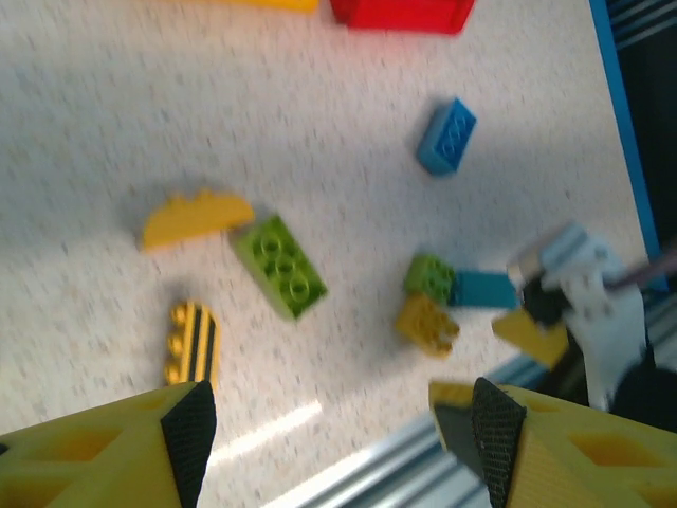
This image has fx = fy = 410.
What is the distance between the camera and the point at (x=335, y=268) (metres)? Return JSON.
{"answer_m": 0.304}
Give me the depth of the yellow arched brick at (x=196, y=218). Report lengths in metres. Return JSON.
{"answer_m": 0.225}
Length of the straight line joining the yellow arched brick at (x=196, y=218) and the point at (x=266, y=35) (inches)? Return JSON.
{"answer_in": 6.1}
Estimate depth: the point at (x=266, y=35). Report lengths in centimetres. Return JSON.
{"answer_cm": 29.4}
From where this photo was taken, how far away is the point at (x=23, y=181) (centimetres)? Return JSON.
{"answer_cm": 21.3}
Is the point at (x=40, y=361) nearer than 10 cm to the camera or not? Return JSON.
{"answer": false}
